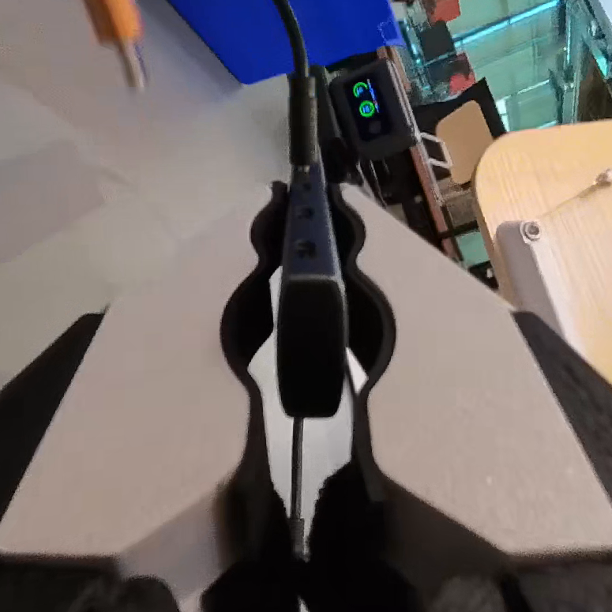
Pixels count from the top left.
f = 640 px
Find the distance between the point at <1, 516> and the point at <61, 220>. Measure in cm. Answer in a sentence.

Measured in 3D, the distance from the point at <1, 516> to the point at <61, 220> is 12.4 cm.

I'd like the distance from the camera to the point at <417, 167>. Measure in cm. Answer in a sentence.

The camera sees the point at <417, 167> at a depth of 243.9 cm.

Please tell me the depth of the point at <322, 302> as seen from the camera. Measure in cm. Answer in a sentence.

From the lens, the point at <322, 302> is about 8.7 cm away.

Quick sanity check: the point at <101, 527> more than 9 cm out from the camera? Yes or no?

no

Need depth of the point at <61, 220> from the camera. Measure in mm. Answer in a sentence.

The point at <61, 220> is at a depth of 179 mm.

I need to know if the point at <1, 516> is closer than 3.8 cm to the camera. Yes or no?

no

